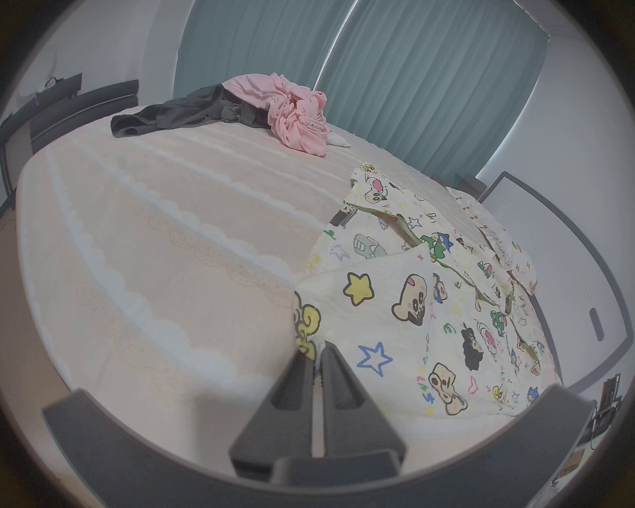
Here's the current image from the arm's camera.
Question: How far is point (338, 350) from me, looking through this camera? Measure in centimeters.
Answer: 7.9

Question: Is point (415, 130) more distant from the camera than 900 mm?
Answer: yep

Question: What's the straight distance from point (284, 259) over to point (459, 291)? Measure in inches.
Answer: 9.5

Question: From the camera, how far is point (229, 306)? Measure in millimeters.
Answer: 95

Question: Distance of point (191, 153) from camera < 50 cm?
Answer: yep

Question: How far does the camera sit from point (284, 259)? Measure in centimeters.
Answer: 13.5

